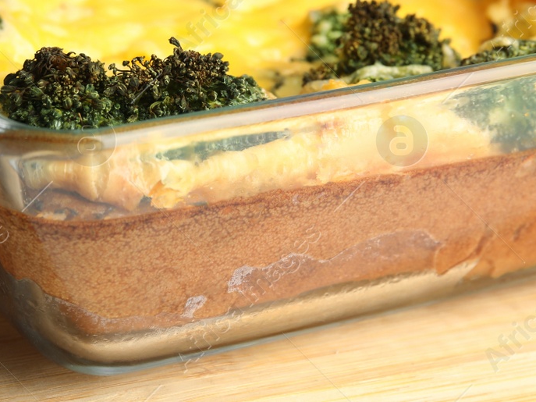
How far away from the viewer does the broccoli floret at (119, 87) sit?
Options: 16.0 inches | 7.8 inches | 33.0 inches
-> 16.0 inches
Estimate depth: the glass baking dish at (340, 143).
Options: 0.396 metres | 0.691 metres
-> 0.396 metres
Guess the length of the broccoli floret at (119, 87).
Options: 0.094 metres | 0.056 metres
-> 0.056 metres
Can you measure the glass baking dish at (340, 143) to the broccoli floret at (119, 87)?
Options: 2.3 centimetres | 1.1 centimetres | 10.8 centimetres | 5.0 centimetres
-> 5.0 centimetres
